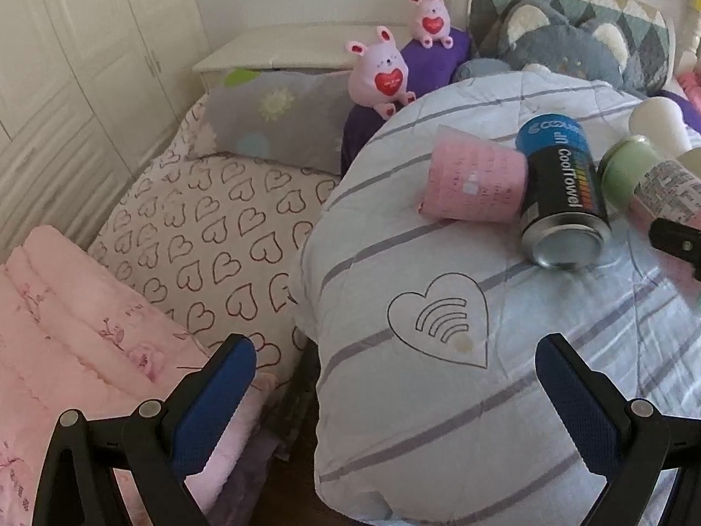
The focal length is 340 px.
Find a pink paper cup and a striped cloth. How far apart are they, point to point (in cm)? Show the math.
Pink paper cup: at (475, 176), depth ≈ 21.2 cm
Striped cloth: at (438, 431), depth ≈ 16.6 cm
Difference in the image plane ≈ 15.1 cm
Depth difference = 21.2 - 16.6 = 4.6 cm
Total distance = √(difference in the image plane² + depth difference²) = √(15.1² + 4.6²) = 15.8 cm
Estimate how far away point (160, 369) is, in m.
0.425
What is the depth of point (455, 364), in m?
0.187
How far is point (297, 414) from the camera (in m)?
0.679
